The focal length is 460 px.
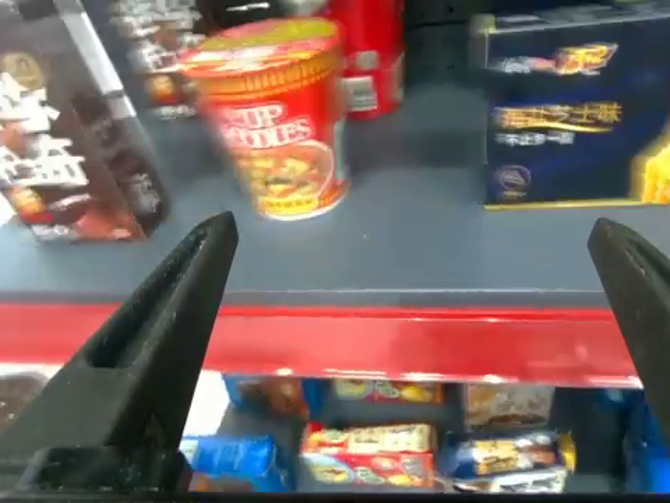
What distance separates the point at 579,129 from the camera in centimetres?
23.5

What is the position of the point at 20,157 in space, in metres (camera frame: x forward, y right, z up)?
(0.294, -0.192, 0.058)

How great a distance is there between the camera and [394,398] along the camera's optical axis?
0.65m

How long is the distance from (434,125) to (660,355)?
0.32 metres

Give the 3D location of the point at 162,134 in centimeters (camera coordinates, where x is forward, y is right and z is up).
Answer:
(46.8, -17.0, 11.6)

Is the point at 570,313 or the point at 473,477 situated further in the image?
the point at 473,477

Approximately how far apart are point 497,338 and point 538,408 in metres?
0.41

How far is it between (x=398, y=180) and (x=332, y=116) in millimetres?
76

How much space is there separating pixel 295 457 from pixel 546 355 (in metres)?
0.47

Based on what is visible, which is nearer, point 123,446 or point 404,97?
point 123,446

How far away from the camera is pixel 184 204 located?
0.36 metres

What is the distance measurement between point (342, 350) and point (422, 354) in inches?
1.75

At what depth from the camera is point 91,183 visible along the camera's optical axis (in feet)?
0.99

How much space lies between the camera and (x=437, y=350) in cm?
23.7

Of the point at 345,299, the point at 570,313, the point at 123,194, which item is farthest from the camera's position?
the point at 123,194

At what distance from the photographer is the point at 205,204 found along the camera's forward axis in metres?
0.35

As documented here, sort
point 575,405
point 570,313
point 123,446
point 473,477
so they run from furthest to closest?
point 575,405, point 473,477, point 570,313, point 123,446

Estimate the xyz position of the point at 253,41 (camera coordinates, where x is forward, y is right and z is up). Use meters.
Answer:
(0.272, -0.047, 0.123)

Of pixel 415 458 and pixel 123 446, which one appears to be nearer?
pixel 123 446

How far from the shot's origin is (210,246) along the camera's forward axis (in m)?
0.11

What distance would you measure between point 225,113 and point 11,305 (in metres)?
0.19

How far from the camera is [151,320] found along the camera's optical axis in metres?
0.09

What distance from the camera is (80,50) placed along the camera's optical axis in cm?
27.1
